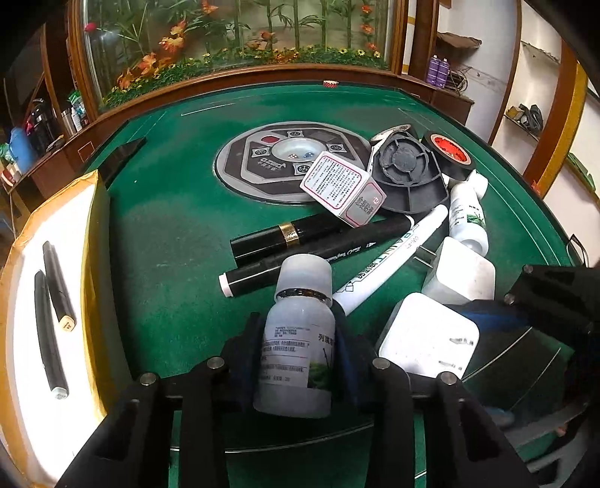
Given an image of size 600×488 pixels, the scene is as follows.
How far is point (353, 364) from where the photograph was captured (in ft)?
0.26

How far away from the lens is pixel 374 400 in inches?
2.44

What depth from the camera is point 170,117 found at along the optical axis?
374 millimetres

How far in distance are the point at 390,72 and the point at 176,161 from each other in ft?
4.51

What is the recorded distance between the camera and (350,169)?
0.14 m

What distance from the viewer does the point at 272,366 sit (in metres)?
0.08

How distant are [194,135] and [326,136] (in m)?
0.20

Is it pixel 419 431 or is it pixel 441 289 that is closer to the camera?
pixel 419 431

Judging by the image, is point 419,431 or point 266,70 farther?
point 266,70

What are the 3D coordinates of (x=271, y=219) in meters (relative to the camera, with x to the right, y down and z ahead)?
(-0.020, -0.031, 0.177)

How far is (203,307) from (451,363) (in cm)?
14.2

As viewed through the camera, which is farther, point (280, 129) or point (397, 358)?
point (280, 129)

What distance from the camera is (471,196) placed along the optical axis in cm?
15.3

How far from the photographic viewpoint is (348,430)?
0.09m

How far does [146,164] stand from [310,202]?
0.24m

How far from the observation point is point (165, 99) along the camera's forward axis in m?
0.83

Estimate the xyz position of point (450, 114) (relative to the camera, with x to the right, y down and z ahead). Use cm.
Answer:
(100.2, -94.1, 102.7)

